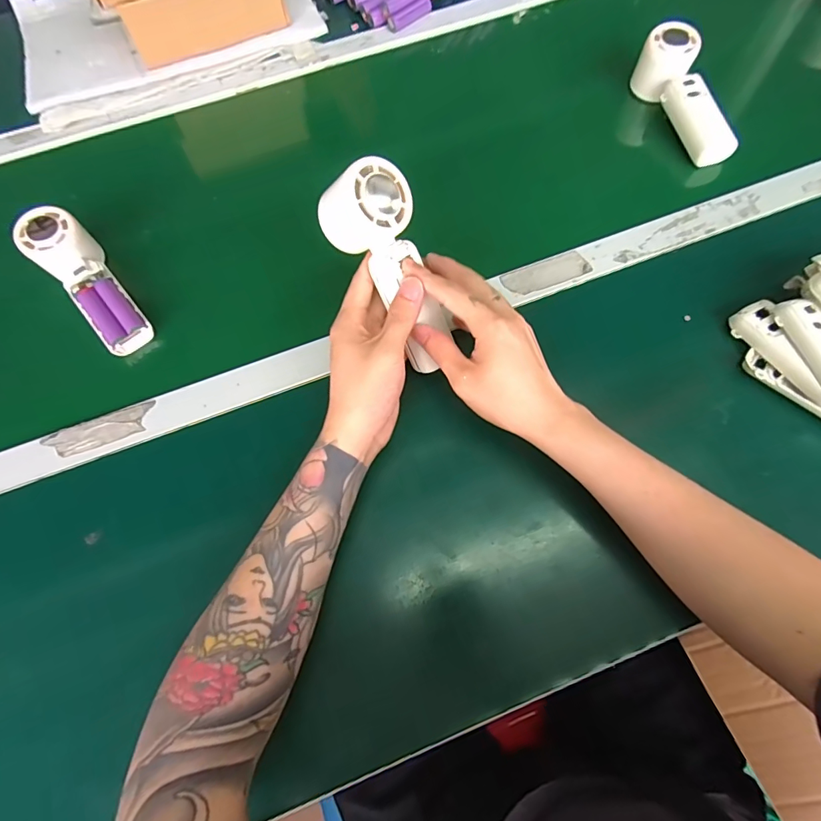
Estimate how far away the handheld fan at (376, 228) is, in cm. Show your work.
Opposite edges: (341, 173), (450, 335)
Real size ~ 15.6 cm
Size in the image = sqrt((450 - 341)**2 + (335 - 173)**2) = 195 px
Focal length ~ 460 px
Distance from the camera = focal length * real size / size in the image = 460 * 15.6 / 195 = 36.8 cm
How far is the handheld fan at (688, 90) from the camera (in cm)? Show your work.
Opposite edges: (655, 26), (706, 167)
Real size ~ 16.9 cm
Size in the image = sqrt((706 - 655)**2 + (167 - 26)**2) = 150 px
Distance from the camera = focal length * real size / size in the image = 460 * 16.9 / 150 = 51.8 cm
